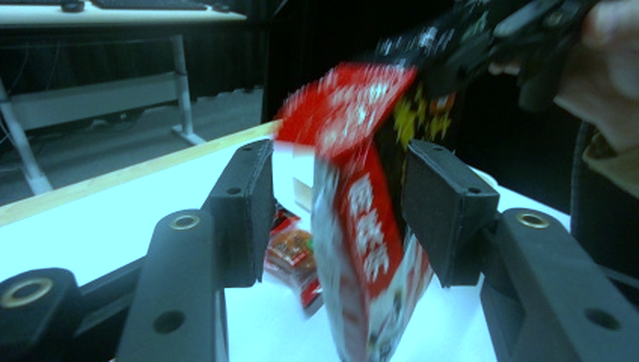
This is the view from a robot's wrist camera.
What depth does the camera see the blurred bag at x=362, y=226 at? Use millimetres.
The blurred bag at x=362, y=226 sits about 151 mm away.

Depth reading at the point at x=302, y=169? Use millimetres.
Roughly 448 mm.

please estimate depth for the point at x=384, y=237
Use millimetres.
I'd say 167 mm.

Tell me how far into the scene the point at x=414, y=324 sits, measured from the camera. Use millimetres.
It's about 320 mm away.

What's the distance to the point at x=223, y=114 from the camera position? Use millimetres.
It's about 2346 mm away.

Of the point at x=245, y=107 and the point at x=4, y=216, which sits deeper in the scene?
The point at x=245, y=107 is deeper.

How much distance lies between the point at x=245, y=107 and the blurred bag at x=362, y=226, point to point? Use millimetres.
Around 2494 mm, point to point.

